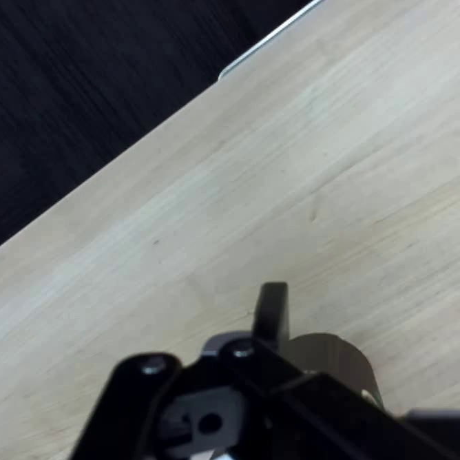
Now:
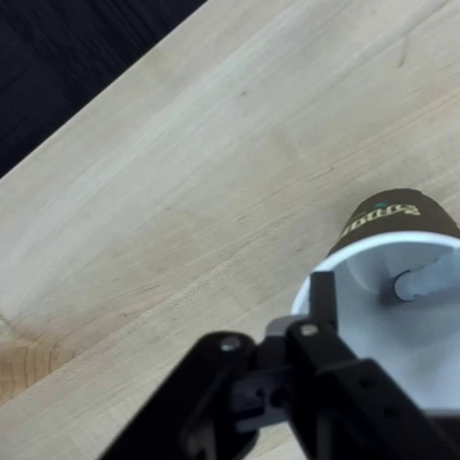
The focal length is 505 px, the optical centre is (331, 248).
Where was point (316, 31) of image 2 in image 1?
[228, 186]
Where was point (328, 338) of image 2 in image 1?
on the gripper
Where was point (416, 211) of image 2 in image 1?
hidden
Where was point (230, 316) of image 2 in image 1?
hidden
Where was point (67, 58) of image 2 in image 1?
[24, 128]
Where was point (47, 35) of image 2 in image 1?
[4, 106]
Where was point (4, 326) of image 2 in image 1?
out of view
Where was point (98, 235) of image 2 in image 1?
[5, 377]
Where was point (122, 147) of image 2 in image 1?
[31, 291]
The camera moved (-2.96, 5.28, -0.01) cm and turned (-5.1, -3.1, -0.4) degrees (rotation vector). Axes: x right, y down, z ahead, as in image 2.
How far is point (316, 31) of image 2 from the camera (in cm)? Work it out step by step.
Match in image 1: (228, 186)
Lens distortion: small
With the camera's turn undone = (228, 186) rotated by (5.1, 3.1, 0.4) degrees = (255, 140)
Disparity in y = 140 - 31 = 109 px
Pixels from centre = 140 - 248 = -108 px
Depth = (focal length * move down - pixels from centre * move ahead) / disparity = (505 * 5.28 - (-108) * (-0.01)) / 109 = (2666.4 - 1.08) / 109 = 2665.32 / 109 = 24.5 cm
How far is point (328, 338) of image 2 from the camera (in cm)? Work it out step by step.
Match in image 1: it moves with the camera, so can't triangulate
Estimated depth ~ 12.0 cm
